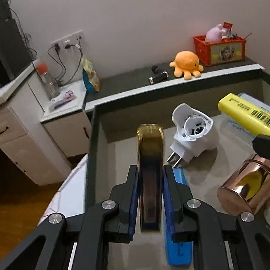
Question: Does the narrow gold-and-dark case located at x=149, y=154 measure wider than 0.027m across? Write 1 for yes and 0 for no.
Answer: 0

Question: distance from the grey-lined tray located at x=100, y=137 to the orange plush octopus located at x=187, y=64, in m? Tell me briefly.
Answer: It comes to 0.855m.

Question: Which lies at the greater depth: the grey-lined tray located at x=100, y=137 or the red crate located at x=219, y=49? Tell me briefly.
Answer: I'd go with the red crate.

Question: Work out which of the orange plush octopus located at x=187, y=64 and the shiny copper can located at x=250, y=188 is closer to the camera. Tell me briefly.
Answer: Should be the shiny copper can.

